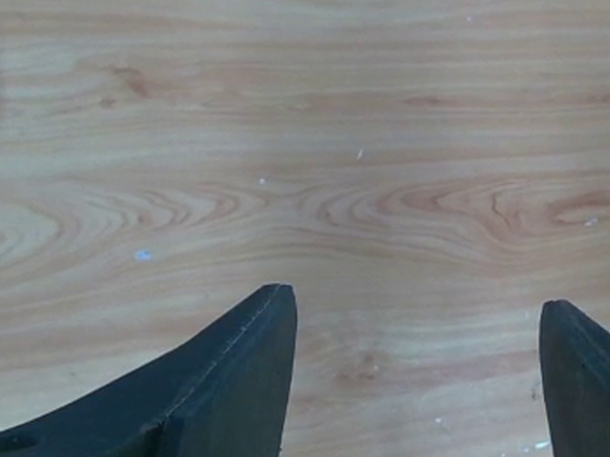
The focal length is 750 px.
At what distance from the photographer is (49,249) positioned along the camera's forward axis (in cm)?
45.4

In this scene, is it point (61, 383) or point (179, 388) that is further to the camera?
point (61, 383)

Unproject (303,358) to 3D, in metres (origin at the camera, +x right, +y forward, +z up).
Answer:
(0.001, 0.458, -0.078)

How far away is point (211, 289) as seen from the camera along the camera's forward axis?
0.459 meters

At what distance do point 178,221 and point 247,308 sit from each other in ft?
1.102

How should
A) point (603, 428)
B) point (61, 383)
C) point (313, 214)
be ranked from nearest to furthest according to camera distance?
point (603, 428) < point (61, 383) < point (313, 214)

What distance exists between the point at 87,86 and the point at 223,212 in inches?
4.35

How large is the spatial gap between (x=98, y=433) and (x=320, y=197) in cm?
39.7

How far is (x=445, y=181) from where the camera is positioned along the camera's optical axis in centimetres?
48.5

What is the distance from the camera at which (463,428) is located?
1.511 ft

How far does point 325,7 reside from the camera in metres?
0.495

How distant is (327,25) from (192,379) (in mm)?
423

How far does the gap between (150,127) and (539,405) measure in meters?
0.299

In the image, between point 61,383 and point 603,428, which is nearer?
point 603,428

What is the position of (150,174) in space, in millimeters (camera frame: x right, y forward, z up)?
(-90, 467, 33)

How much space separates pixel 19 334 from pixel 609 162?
1.269 ft

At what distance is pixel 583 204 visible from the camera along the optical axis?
492 mm

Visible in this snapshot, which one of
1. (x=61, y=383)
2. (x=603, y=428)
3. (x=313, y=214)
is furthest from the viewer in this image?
(x=313, y=214)

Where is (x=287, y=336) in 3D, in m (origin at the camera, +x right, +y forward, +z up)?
(-0.003, 0.144, -0.020)

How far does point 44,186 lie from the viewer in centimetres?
46.0

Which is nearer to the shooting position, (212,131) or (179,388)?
(179,388)

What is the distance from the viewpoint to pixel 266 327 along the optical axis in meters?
0.124

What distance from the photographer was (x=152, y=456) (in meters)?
0.077
